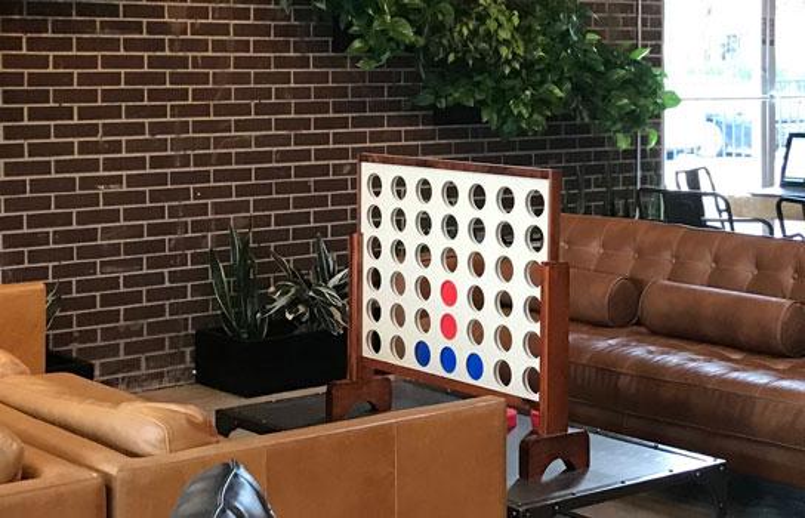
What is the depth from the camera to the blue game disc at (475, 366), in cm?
447.3
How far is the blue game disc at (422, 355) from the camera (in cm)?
470.7
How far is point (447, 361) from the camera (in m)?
4.590
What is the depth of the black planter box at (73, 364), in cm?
623.8
